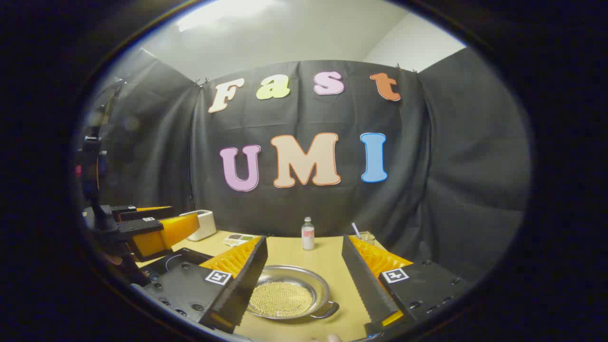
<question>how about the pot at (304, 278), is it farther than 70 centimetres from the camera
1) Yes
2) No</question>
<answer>2) No</answer>
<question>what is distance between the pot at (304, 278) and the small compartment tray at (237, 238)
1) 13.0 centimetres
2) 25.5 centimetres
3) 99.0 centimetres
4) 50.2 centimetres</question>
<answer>4) 50.2 centimetres</answer>
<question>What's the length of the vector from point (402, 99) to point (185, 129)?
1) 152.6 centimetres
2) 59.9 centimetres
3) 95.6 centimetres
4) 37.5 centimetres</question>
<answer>1) 152.6 centimetres</answer>
